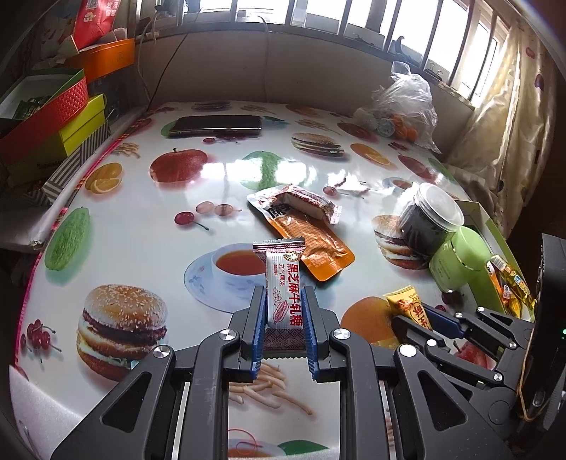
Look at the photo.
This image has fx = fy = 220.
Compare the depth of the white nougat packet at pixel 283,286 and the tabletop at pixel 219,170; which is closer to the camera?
the white nougat packet
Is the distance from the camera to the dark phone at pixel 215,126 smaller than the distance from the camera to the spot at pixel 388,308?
no
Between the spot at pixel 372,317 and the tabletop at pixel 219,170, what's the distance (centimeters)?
~24.0 cm
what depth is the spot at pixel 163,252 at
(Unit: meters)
~0.177 m
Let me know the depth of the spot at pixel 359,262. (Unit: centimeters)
~20.2 cm
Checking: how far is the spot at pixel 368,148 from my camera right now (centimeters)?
~38.0 cm
